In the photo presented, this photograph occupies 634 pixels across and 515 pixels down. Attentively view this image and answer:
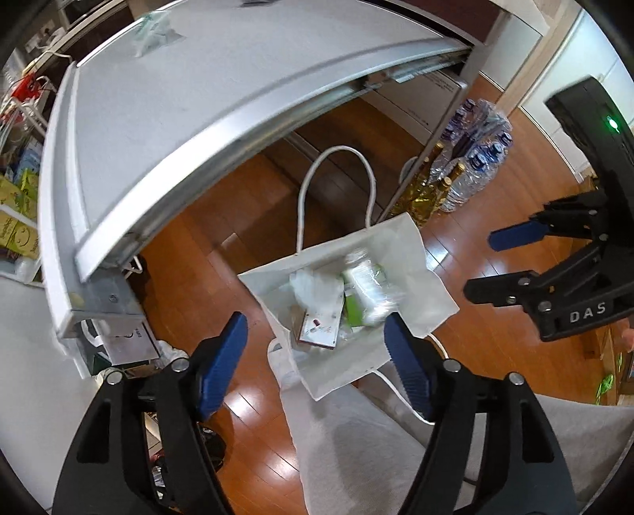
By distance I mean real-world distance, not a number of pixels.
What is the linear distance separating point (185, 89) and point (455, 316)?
0.98 metres

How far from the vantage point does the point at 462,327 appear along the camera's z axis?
2.592ft

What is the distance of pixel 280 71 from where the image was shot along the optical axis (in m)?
0.11

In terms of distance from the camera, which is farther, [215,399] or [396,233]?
[396,233]

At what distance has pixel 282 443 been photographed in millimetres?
675

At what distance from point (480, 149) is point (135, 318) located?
98.9 cm

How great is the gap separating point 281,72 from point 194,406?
0.547ft

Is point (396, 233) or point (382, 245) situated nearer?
point (396, 233)

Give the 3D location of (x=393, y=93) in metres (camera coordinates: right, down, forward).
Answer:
(0.109, -0.228, 0.267)

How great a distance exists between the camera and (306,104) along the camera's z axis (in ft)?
0.38

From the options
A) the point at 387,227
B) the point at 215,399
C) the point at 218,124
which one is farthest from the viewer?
the point at 387,227

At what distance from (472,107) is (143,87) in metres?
1.13

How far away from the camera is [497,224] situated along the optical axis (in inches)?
35.19

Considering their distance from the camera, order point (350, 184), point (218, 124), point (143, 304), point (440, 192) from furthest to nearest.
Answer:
1. point (143, 304)
2. point (440, 192)
3. point (350, 184)
4. point (218, 124)

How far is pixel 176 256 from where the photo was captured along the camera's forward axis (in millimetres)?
804

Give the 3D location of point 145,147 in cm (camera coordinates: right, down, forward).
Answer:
(-9.2, -6.0, 9.8)

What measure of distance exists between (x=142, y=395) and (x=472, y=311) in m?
1.03

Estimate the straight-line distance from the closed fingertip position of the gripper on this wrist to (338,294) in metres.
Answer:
0.35

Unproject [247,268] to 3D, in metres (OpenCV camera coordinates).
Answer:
(-0.229, 0.034, 0.805)

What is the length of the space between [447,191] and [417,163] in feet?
1.59

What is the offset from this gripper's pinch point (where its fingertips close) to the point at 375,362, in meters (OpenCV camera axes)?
(0.076, 0.095, 0.148)

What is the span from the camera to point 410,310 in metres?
0.40

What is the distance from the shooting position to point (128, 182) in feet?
0.30

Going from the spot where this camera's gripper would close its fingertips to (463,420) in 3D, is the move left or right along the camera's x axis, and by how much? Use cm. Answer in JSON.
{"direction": "right", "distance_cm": 4.1}

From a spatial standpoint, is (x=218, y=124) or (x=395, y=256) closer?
(x=218, y=124)

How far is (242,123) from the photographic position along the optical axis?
0.09 m

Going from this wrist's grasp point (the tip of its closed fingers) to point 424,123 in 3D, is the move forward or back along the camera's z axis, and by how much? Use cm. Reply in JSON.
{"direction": "forward", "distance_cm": 13.8}
